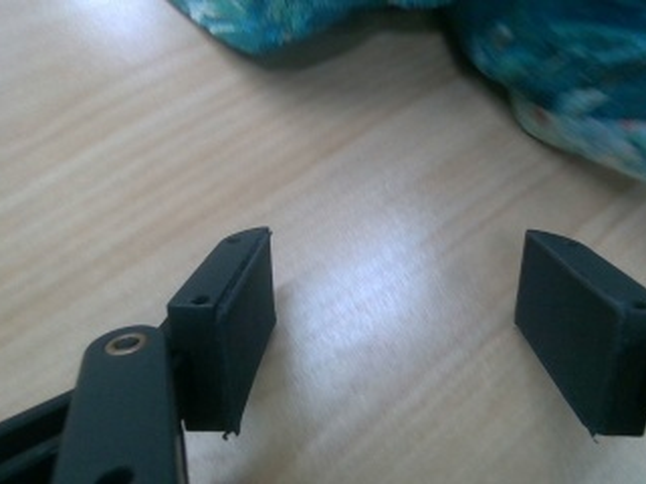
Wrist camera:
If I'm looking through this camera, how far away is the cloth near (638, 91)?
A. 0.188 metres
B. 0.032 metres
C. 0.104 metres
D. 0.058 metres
C

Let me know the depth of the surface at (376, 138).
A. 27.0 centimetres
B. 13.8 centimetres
B

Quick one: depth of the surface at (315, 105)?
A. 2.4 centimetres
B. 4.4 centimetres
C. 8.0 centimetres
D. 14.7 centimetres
D

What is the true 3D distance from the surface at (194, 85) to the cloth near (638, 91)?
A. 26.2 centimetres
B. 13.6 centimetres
B

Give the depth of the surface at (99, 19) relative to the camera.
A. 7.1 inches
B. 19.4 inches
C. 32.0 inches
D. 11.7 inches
A

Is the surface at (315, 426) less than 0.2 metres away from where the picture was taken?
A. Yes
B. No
A

